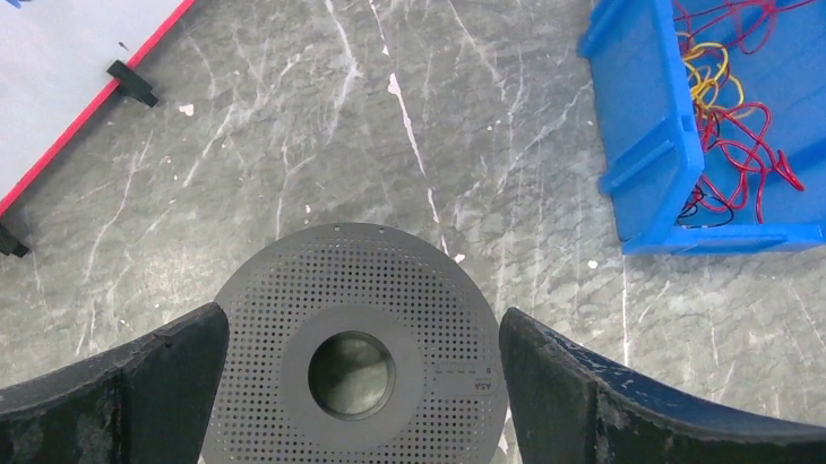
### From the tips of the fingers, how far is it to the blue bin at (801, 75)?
Looks like 438 mm.

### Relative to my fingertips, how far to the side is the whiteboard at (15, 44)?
Something like 246 mm to the left.

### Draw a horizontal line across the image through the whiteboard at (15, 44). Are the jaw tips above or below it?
In the image, the jaw tips are below the whiteboard at (15, 44).

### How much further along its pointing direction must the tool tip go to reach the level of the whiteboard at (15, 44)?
The whiteboard at (15, 44) is 236 mm ahead.

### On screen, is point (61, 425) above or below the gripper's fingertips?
In the image, point (61, 425) is below the gripper's fingertips.

